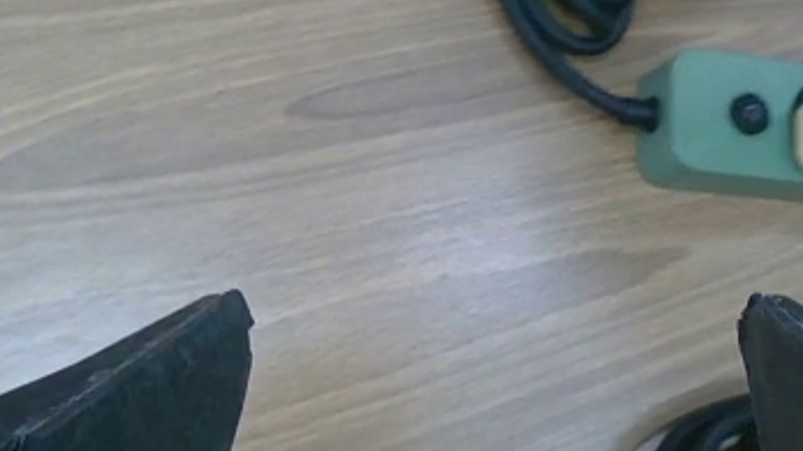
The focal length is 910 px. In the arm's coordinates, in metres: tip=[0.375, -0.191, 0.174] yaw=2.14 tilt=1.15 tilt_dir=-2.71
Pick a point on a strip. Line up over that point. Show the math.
Strip: at (706, 135)
Going straight down, the gripper lands at: (374, 372)
Gap right in the picture ≈ 0.108 m
Gap up in the picture ≈ 0.080 m
Picture right, in the arm's axes = (cos(yaw), sin(yaw)) = (cos(2.14), sin(2.14)) = (-0.539, 0.842)
Picture up, in the arm's axes = (-sin(yaw), cos(yaw)) = (-0.842, -0.539)
Move = gap right · picture right + gap up · picture up = 0.108 · (-0.539, 0.842) + 0.080 · (-0.842, -0.539) = (-0.126, 0.048) m
Target = tip + move = (0.375, -0.191) + (-0.126, 0.048) = (0.249, -0.143) m
Length of the move = √((-0.126)² + 0.048²) = 0.135 m
Already lined up (within 0.02 m)? 0.135 ≥ 0.02, so no
